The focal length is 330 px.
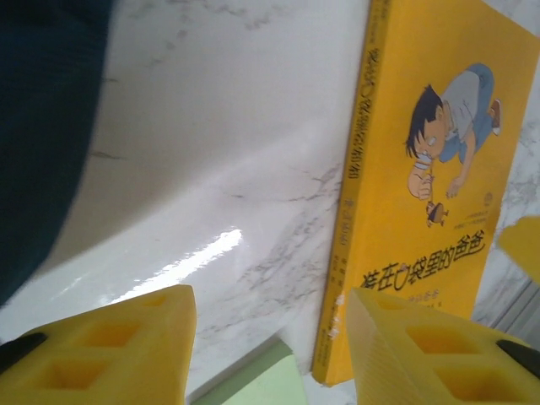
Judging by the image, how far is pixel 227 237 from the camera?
0.133m

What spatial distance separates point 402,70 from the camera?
5.96 inches

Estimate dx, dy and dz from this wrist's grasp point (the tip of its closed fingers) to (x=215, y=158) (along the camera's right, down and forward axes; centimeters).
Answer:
(-2.1, -4.6, 2.7)

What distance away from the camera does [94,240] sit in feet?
0.345

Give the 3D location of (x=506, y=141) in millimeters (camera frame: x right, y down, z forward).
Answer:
(164, -42, 224)

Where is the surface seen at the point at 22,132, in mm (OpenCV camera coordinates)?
(-67, -19, 88)

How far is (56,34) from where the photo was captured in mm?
88

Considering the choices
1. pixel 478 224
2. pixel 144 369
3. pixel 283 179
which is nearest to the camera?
pixel 144 369

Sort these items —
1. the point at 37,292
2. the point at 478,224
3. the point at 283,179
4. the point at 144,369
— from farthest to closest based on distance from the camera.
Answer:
the point at 478,224 > the point at 283,179 > the point at 37,292 > the point at 144,369

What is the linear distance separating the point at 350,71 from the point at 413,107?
3.9cm

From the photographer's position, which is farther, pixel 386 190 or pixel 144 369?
pixel 386 190

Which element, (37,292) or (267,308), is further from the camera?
(267,308)

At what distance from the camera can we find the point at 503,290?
32.4 cm

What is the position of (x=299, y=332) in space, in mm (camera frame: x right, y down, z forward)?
(16, 68, 169)

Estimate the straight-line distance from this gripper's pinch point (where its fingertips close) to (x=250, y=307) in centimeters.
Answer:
5.6

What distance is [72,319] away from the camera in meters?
0.072

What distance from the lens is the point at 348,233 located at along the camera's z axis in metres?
0.160

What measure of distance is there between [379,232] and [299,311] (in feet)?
0.188

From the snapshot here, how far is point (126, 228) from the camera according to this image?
0.110 m

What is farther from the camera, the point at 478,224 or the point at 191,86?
the point at 478,224

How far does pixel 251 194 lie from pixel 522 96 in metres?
0.214

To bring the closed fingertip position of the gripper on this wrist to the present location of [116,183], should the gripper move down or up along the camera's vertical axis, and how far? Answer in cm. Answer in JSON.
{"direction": "up", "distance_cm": 3.6}

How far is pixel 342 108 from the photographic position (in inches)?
5.95

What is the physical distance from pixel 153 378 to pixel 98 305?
0.189 feet

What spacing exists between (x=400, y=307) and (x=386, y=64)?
112 mm

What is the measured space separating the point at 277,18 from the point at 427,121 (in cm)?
9.7

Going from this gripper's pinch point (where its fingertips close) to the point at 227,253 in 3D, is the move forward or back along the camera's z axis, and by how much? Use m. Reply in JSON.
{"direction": "forward", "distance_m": 0.039}
